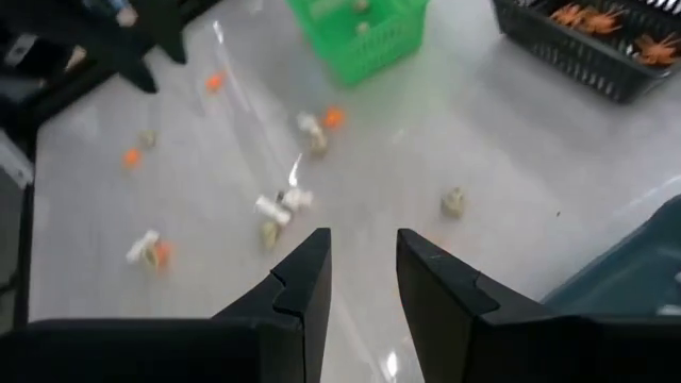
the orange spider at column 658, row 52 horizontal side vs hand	Right
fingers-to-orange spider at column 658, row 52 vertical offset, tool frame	Up by 62 millimeters
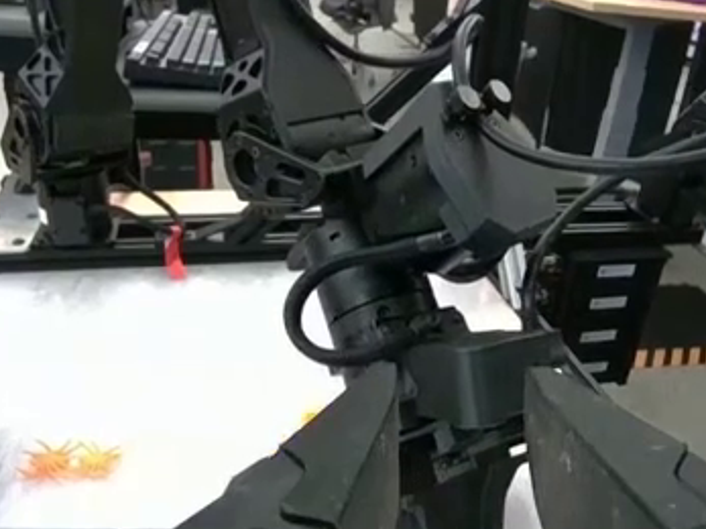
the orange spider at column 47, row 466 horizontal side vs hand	Left
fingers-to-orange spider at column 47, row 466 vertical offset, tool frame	Down by 165 millimeters
